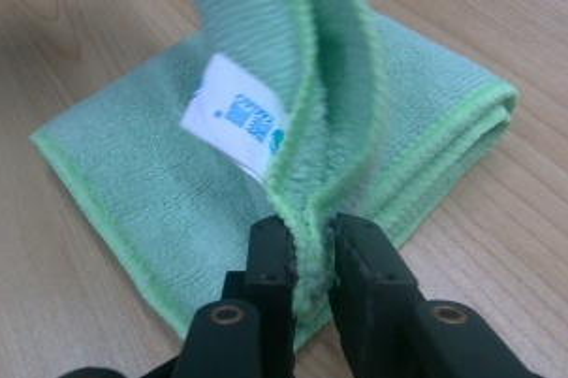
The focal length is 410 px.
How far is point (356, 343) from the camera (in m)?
0.077
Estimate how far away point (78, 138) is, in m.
0.147
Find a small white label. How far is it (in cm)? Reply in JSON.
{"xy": [236, 117], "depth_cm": 9.5}
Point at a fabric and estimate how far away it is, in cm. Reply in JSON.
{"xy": [399, 110], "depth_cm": 12.5}
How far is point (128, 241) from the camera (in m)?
0.131
